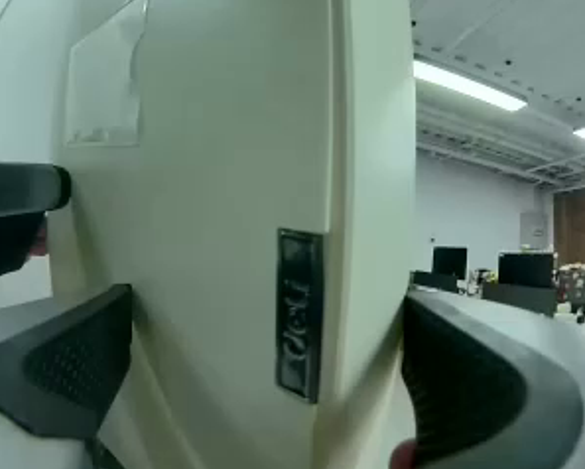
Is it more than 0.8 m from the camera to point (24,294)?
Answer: Yep
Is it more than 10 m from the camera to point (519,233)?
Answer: Nope
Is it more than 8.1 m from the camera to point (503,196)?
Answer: Nope
